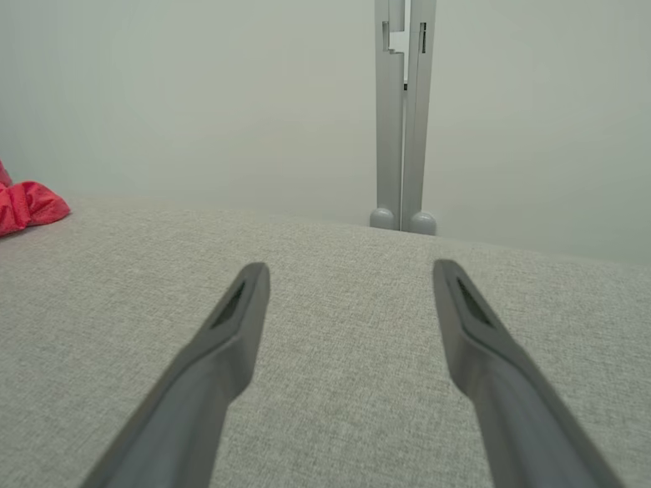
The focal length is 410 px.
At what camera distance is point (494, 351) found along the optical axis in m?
0.08

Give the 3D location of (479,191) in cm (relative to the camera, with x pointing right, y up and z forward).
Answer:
(22.0, 7.4, 58.1)

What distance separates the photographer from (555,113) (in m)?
0.50

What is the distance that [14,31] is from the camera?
795mm

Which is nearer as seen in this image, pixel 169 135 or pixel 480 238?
pixel 480 238

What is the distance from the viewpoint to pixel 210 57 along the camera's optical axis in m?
0.65

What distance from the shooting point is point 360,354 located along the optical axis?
206 millimetres

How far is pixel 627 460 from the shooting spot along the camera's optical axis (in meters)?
0.15

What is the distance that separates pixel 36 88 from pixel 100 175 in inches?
8.43

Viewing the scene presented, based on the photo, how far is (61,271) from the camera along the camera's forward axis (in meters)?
0.30

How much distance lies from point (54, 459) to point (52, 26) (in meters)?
0.86

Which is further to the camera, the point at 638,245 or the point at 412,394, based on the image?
the point at 638,245

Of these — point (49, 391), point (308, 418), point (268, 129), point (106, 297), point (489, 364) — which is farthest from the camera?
point (268, 129)

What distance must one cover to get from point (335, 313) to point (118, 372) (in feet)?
0.38

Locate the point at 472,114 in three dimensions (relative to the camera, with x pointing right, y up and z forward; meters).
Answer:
(0.195, 0.170, 0.537)

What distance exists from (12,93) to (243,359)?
3.587 ft

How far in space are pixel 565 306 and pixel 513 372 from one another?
0.625 ft

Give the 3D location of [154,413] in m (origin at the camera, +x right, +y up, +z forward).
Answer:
(-0.028, -0.028, 0.068)

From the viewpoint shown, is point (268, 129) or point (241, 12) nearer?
point (241, 12)

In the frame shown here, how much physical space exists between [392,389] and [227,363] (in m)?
0.12

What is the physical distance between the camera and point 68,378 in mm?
206

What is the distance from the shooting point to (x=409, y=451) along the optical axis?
0.16 meters

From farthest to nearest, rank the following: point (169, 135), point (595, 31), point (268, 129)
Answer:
point (169, 135) → point (268, 129) → point (595, 31)
